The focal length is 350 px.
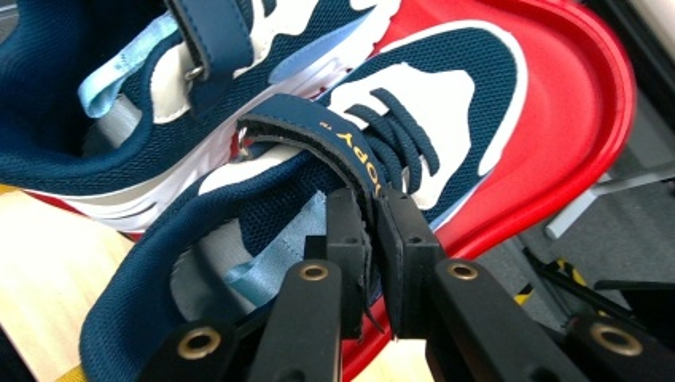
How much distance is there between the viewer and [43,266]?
446 millimetres

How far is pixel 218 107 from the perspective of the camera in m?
0.145

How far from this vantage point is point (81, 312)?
446 millimetres

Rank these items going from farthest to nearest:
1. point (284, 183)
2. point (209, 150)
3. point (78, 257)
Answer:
point (78, 257)
point (209, 150)
point (284, 183)

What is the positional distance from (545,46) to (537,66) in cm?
1.2

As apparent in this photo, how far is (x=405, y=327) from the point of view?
7.8 centimetres

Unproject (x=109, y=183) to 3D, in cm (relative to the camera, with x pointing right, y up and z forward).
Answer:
(-9.0, 0.3, 13.5)

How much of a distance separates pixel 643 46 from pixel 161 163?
3.895ft

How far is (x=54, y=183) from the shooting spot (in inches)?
5.02

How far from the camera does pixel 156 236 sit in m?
0.106

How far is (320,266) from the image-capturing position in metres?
0.071

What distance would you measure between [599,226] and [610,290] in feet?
1.161

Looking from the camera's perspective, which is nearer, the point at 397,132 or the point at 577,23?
the point at 397,132

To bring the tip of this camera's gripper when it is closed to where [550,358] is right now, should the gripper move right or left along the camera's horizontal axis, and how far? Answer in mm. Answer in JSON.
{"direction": "right", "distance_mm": 21}

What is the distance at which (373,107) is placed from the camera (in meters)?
0.158

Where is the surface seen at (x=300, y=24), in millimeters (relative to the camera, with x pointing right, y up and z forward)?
(-17, 77, 159)

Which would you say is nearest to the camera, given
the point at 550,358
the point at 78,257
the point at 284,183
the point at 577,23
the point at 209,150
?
the point at 550,358

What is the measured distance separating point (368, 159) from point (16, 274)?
538mm

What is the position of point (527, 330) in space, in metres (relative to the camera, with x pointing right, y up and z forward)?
(0.030, -0.022, 0.053)

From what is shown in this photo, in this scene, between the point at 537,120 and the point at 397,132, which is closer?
the point at 397,132

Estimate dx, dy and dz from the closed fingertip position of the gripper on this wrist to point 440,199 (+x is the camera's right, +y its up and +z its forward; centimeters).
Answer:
(3.8, 0.2, 4.5)

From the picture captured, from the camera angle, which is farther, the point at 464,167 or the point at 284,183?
the point at 464,167

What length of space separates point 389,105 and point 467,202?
3.17 inches

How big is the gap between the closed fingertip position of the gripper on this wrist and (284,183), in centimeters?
3.8

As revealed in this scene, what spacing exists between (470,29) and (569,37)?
72 millimetres

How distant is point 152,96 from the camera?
12.5 cm

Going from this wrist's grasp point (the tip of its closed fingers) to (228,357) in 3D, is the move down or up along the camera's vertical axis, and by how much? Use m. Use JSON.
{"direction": "down", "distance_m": 0.019}
